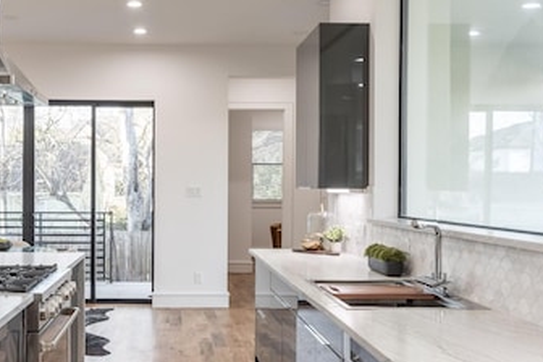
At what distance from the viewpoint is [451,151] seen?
341 cm

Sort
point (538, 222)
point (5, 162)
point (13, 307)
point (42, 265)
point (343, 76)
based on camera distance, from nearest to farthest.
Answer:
point (13, 307)
point (538, 222)
point (42, 265)
point (343, 76)
point (5, 162)

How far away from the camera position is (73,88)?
6725 millimetres

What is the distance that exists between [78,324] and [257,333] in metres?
1.33

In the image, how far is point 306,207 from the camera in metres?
8.67

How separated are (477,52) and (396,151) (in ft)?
3.28

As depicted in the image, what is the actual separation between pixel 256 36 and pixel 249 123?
3.00m

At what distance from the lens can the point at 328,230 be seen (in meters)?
4.61

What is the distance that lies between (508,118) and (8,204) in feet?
18.5

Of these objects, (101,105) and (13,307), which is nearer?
(13,307)

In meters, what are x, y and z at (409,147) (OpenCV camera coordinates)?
(0.85, -0.21, 3.94)

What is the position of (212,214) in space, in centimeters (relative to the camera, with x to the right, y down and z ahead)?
(-70, 39, 697)

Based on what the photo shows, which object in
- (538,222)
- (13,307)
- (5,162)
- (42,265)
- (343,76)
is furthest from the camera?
(5,162)

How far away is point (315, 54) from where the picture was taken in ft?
13.5

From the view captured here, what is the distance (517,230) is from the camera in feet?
8.89

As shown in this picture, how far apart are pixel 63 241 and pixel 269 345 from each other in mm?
3781

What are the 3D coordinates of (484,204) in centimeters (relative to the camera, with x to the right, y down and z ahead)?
(100, 11, 306)

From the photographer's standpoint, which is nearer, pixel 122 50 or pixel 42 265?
pixel 42 265

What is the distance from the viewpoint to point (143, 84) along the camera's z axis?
6.88 metres

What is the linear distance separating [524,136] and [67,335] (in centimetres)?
243

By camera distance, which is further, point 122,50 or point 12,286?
point 122,50

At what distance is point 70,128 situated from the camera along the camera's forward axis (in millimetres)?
6813

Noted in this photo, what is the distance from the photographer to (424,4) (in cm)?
377
